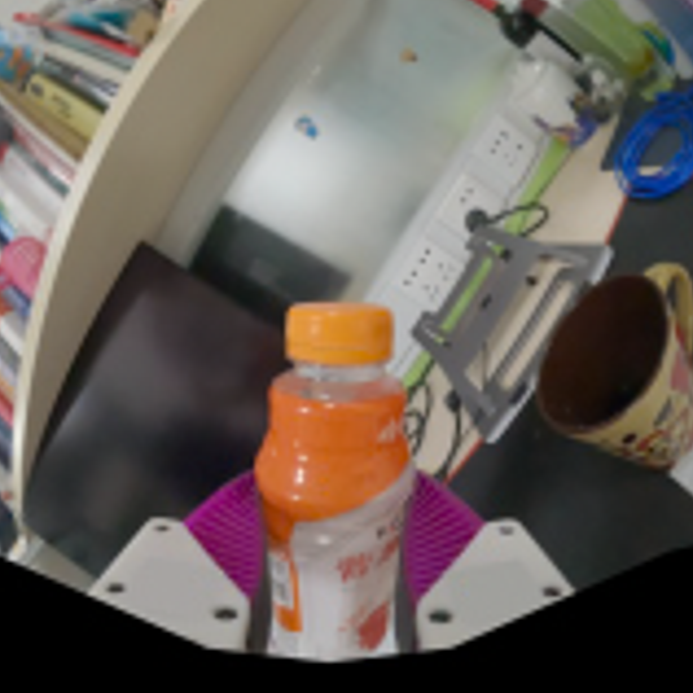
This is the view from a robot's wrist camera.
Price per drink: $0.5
Looking at this photo, what's the depth of the bookshelf near (24, 221)? In inches, please. No need to be exact.

12

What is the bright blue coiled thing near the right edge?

A coiled cable or cord

Please tell me the depth of the spot at pixel (37, 296) as seen from the camera. In inches, please. No need to be exact.

12

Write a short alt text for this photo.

A gripper holds a plastic drink bottle above a cluttered desk.

What's the z-distance of the brown mug near (620, 361) from the camera? In inches, please. No need to be exact.

8

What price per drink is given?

$0.5

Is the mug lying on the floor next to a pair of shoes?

No, there are no shoes in view.

Is the point near (146, 375) at a shallower depth than the spot at pixel (186, 585)? Reply YES or NO.

NO

